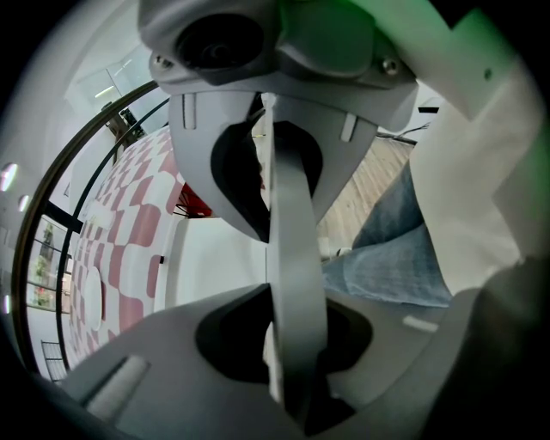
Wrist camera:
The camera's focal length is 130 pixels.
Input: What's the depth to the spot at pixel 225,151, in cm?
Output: 6.8 cm
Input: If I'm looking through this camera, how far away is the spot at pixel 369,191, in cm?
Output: 103.1 cm
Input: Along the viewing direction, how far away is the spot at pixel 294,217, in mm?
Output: 52 mm
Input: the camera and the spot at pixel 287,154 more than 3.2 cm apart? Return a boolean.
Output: True
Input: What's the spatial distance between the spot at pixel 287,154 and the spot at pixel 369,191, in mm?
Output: 1289 mm
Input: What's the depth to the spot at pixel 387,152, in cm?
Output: 128.1 cm
